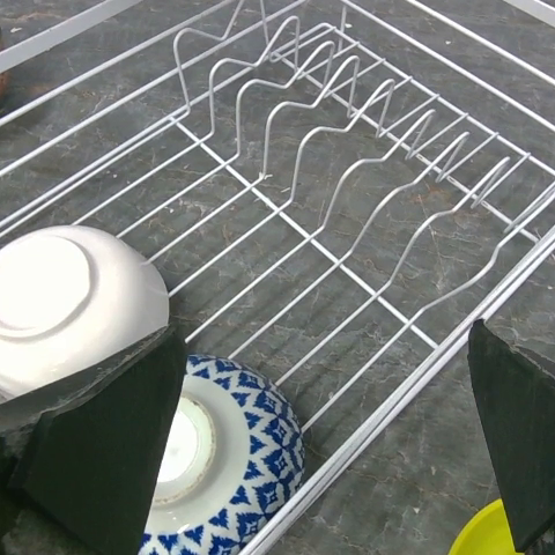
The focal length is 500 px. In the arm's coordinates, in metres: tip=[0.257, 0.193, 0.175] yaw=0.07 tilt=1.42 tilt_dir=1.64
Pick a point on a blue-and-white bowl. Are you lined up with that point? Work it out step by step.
Blue-and-white bowl: pixel (229, 482)
Going straight down, the gripper lands at: (327, 452)
Offset right in the image ≈ -0.043 m
Offset up in the image ≈ -0.027 m
Image right, in the arm's axes = (cos(yaw), sin(yaw)) = (cos(0.07), sin(0.07)) = (0.998, 0.070)
Image up, in the arm's axes = (-sin(yaw), cos(yaw)) = (-0.070, 0.998)
Move = offset right × image right + offset up × image up = -0.043 × (0.998, 0.070) + (-0.027) × (-0.070, 0.998) = (-0.041, -0.030) m
Target = tip + move = (0.257, 0.193) + (-0.041, -0.030) = (0.216, 0.163) m
Distance to move = √((-0.041)² + (-0.030)²) = 0.051 m
Lined up (within 0.02 m)? 0.051 ≥ 0.02, so no
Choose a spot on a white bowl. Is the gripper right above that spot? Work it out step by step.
White bowl: pixel (65, 295)
Going straight down, the gripper lands at: (327, 452)
Offset right in the image ≈ -0.135 m
Offset up in the image ≈ 0.061 m
Image right, in the arm's axes = (cos(yaw), sin(yaw)) = (cos(0.07), sin(0.07)) = (0.998, 0.070)
Image up, in the arm's axes = (-sin(yaw), cos(yaw)) = (-0.070, 0.998)
Move = offset right × image right + offset up × image up = -0.135 × (0.998, 0.070) + 0.061 × (-0.070, 0.998) = (-0.139, 0.051) m
Target = tip + move = (0.257, 0.193) + (-0.139, 0.051) = (0.118, 0.244) m
Distance to move = √((-0.139)² + 0.051²) = 0.148 m
Lined up (within 0.02 m)? 0.148 ≥ 0.02, so no
